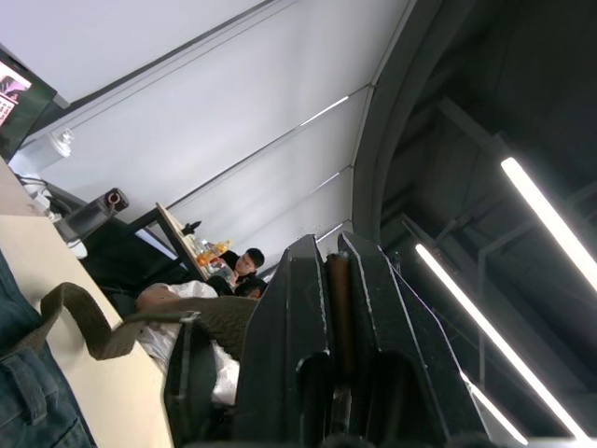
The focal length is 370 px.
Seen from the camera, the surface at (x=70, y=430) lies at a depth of 31.9 centimetres.
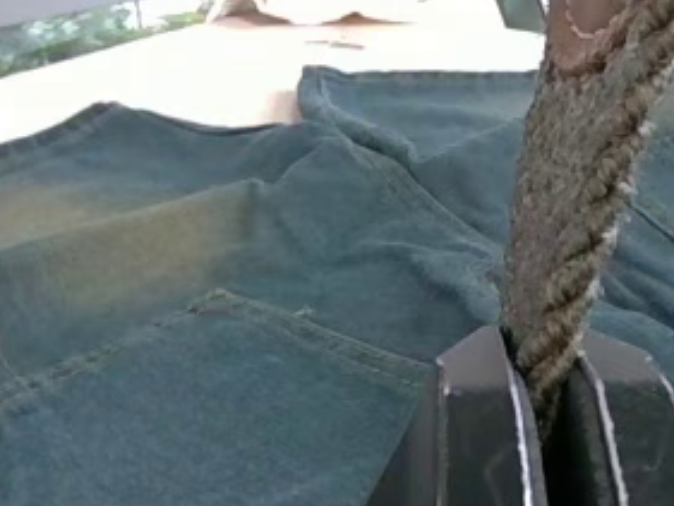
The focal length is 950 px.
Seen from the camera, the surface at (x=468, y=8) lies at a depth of 102.4 centimetres.
